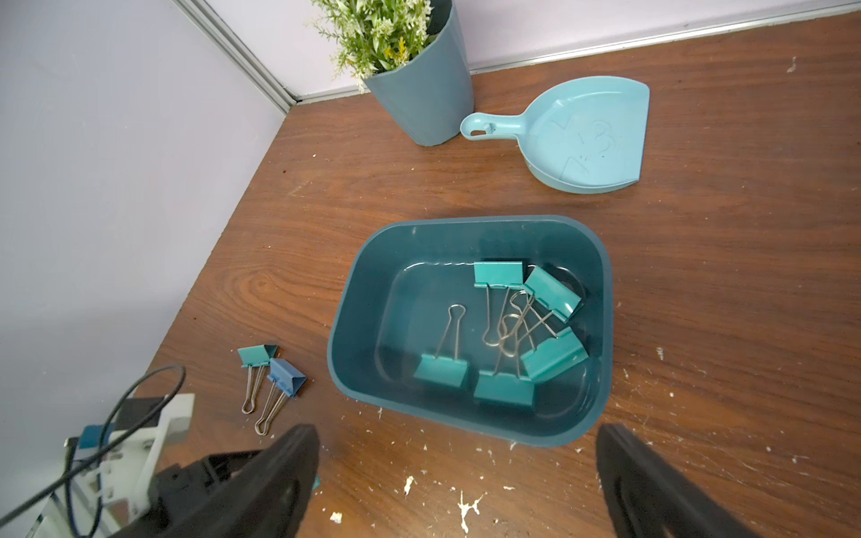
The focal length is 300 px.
The tapered blue-grey pot at (423, 92) stays where it is. Does the dark teal storage box at (410, 273) need to move up or down in the image to get there?
A. down B. up
B

left or right: which way does the tapered blue-grey pot at (423, 92) go to reach the light blue dustpan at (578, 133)?
A. left B. right
B

On which side of the teal binder clip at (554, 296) does the gripper appear in the picture, right or left?
A. left B. right
A

is the gripper right of the dark teal storage box at (410, 273)?
A. No B. Yes
B

Tell me if the tapered blue-grey pot at (423, 92) is up or down from the teal binder clip in this photo.
A. down B. up
B

Which is it in the photo: is the teal binder clip up or down from the light blue dustpan?
A. up B. down
B

Does pushing the gripper 16 inches ahead make its fingertips overshoot the teal binder clip?
A. No B. Yes
B

